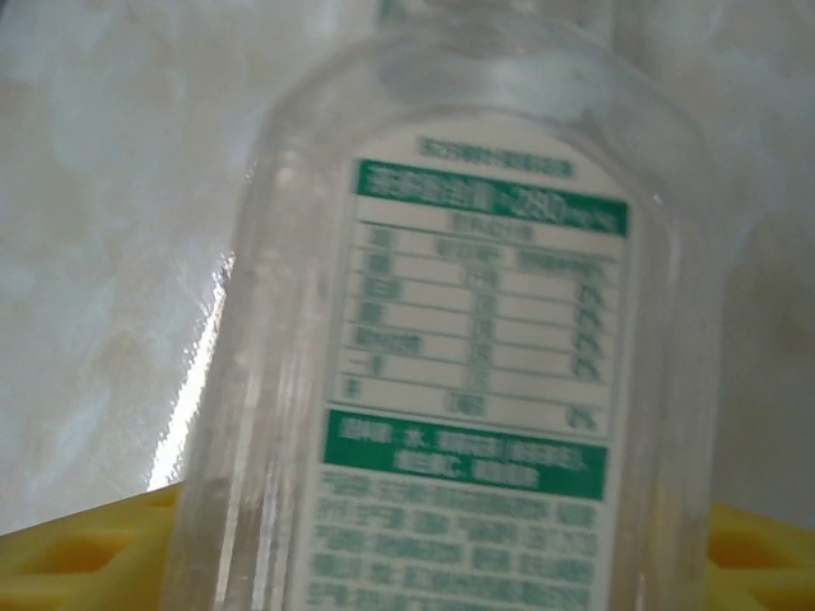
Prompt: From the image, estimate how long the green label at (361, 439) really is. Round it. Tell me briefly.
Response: Estimated 3 cm.

